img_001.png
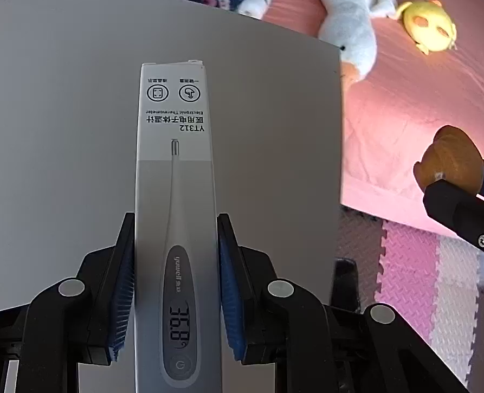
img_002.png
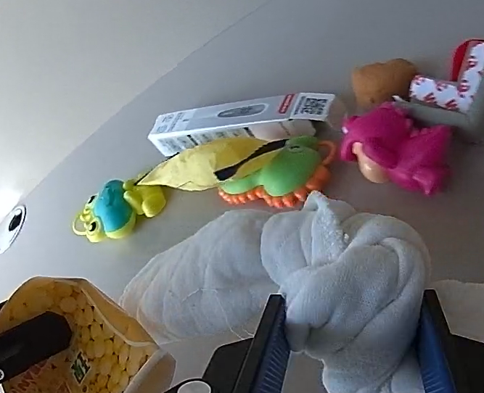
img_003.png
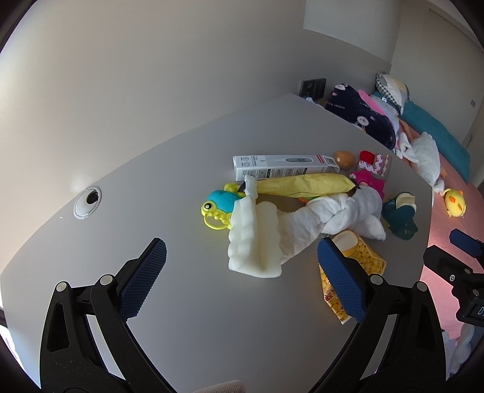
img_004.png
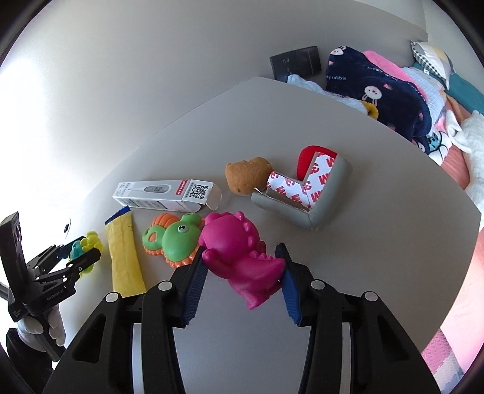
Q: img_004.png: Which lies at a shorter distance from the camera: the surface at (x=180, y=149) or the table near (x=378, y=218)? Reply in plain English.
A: The table near (x=378, y=218), it seems.
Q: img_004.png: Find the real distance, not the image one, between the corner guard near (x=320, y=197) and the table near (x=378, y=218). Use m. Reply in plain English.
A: ~0.069 m
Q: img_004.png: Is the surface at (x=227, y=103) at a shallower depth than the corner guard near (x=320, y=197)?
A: No
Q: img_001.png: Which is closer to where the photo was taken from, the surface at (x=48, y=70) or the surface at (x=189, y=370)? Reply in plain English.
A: The surface at (x=189, y=370) is closer to the camera.
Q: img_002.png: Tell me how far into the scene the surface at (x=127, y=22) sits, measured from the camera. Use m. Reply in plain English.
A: That's 0.448 m.
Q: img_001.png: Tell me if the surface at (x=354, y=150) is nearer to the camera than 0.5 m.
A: No
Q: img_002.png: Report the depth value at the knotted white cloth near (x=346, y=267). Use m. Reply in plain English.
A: 0.103 m, roughly.
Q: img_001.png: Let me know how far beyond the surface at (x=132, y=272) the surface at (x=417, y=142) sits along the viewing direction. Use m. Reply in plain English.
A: That's about 0.678 m.
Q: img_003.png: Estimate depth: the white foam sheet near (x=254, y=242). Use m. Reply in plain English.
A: Somewhere near 0.157 m.
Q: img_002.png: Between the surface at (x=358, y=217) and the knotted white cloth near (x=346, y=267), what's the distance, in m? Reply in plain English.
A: I'd say 0.020 m.
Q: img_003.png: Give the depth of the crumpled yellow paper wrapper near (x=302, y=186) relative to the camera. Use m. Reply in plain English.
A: 0.216 m from the camera.
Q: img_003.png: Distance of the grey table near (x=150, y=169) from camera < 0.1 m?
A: No
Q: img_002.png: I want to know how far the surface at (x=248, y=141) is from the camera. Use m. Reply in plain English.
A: The depth is 0.252 m.
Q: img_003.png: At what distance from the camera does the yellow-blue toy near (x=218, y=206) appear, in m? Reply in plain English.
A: I'd say 0.218 m.
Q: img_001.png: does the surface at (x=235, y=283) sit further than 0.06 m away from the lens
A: Yes
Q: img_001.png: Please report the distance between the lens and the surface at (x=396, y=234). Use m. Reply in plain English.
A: Somewhere near 1.129 m.
